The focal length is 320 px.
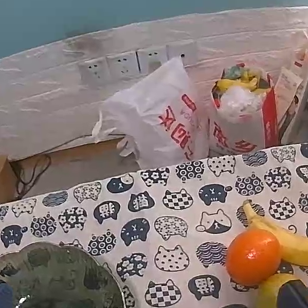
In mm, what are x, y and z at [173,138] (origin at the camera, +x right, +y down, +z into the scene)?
(52, -43, 846)

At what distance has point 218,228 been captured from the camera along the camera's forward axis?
40.1cm

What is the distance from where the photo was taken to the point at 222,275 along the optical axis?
353 mm

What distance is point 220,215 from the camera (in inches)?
16.32

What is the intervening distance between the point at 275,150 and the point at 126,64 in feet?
1.841

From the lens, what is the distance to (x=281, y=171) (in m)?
0.444

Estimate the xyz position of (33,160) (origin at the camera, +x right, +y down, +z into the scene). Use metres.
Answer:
(-0.429, 0.016, 1.068)

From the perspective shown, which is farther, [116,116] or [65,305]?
[116,116]

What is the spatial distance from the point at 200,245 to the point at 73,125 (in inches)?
28.62

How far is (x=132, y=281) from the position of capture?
0.350m

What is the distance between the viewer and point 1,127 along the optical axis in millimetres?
953

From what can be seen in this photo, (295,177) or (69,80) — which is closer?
(295,177)

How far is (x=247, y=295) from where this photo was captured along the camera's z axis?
1.093 ft

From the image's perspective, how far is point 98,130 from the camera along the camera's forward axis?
825 millimetres

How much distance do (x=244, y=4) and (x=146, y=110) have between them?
422 millimetres

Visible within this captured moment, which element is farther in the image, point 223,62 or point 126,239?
point 223,62

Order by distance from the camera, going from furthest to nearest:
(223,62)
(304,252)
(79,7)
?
1. (223,62)
2. (79,7)
3. (304,252)

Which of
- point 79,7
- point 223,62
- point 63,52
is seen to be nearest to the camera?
point 79,7

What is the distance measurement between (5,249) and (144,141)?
0.499 m

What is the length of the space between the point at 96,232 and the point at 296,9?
85.2cm

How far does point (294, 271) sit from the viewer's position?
0.351 m

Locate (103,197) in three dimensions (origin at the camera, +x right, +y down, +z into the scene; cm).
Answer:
(-7.3, 6.2, 44.7)

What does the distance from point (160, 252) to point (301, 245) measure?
0.575 feet
